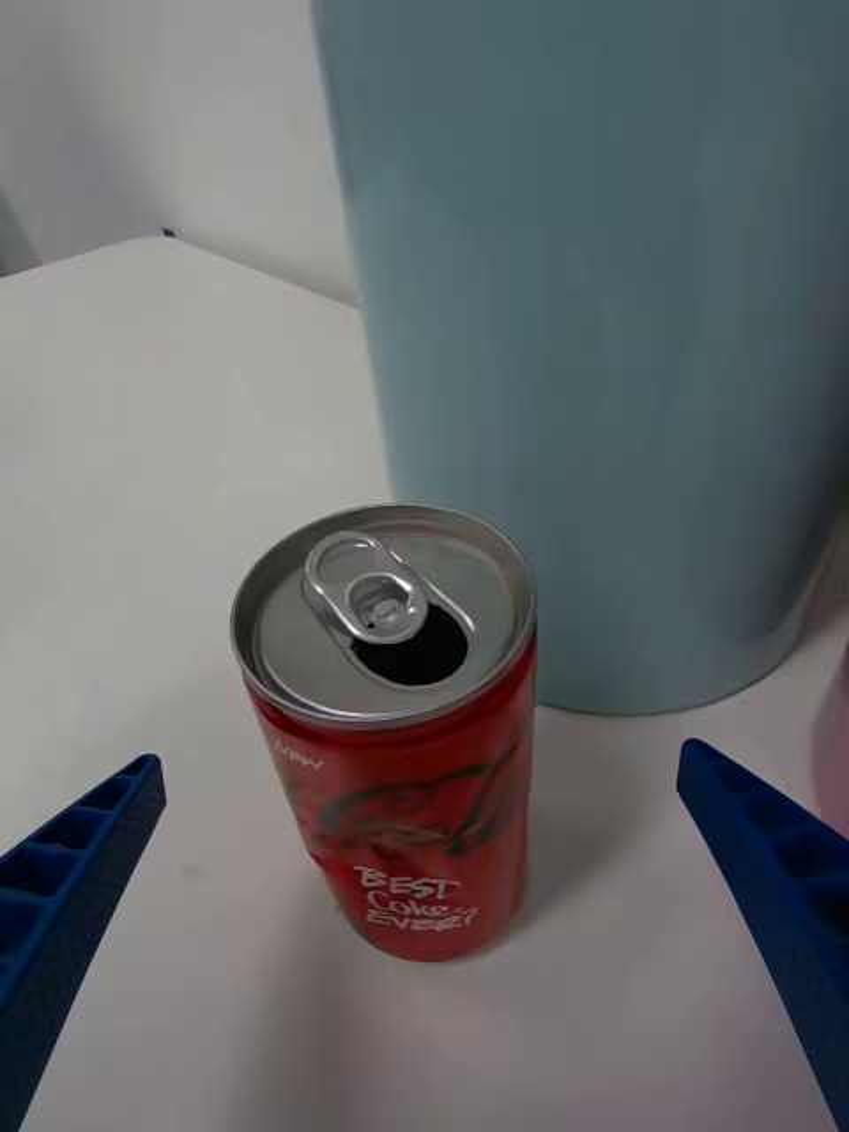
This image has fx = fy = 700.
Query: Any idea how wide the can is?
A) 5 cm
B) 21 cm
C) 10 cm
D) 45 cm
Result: A) 5 cm
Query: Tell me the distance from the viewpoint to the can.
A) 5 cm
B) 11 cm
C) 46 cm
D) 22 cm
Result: B) 11 cm
